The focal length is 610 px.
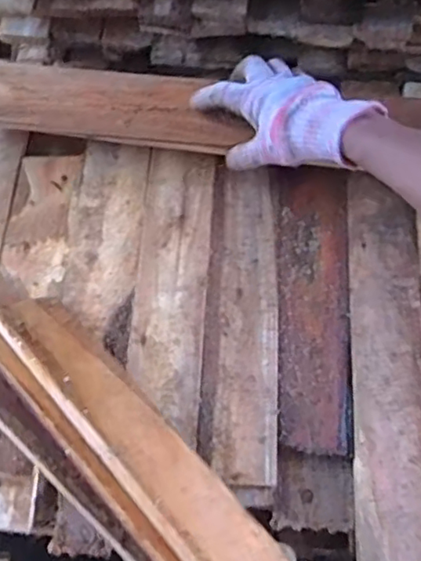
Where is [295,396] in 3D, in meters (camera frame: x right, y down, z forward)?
(0.079, 0.107, 0.559)

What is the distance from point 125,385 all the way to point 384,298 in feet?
0.869

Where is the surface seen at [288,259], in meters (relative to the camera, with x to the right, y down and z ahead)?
(0.079, -0.021, 0.611)

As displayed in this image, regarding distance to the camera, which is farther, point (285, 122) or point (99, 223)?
point (99, 223)

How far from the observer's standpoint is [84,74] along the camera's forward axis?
2.073ft

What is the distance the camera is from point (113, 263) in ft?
2.012

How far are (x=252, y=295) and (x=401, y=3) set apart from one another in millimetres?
347

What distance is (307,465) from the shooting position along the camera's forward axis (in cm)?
55.0

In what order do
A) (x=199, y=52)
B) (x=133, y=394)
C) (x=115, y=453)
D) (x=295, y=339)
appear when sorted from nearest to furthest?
(x=115, y=453), (x=133, y=394), (x=295, y=339), (x=199, y=52)

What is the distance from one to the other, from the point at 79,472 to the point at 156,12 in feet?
1.629

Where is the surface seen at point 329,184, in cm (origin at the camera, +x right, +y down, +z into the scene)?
(12.8, -10.3, 64.6)

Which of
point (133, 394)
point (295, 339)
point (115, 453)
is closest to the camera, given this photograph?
point (115, 453)

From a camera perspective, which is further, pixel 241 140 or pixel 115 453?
pixel 241 140

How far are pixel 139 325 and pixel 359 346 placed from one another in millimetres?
211

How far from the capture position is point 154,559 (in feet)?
1.429

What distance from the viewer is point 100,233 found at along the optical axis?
24.66 inches

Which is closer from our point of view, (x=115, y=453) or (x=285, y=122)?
(x=115, y=453)

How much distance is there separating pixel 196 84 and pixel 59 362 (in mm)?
313

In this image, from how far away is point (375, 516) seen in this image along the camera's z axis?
519 mm

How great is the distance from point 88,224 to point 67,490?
27.3 cm

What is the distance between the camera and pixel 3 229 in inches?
24.88

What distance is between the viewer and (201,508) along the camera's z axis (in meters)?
0.456

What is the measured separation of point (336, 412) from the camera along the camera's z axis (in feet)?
1.814
